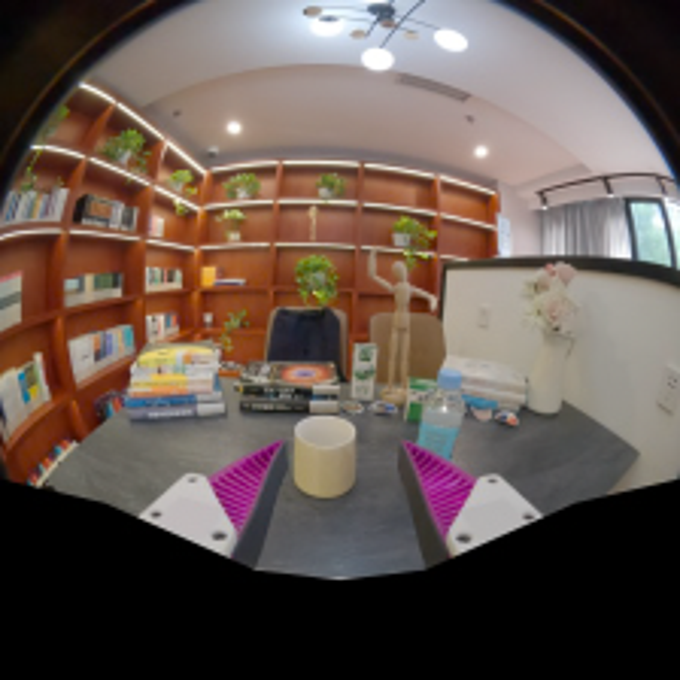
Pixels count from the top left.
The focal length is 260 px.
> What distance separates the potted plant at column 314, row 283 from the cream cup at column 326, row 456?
219.7 cm.
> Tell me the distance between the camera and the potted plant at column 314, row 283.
237.9 cm.
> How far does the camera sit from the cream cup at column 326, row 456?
28.9 cm.
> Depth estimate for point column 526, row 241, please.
234.6 cm.
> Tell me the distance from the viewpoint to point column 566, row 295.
43.1 cm.
